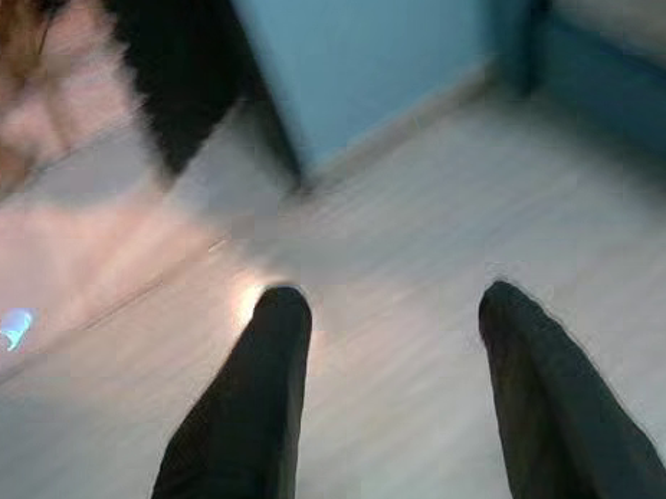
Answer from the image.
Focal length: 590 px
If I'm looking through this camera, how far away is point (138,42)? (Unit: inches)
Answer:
roughly 35.8 in
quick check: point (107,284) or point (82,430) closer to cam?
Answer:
point (82,430)
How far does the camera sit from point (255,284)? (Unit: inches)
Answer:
roughly 37.9 in
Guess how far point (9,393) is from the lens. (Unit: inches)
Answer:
roughly 37.8 in
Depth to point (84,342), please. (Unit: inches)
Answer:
roughly 38.6 in
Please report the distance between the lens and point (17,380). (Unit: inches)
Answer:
roughly 38.2 in
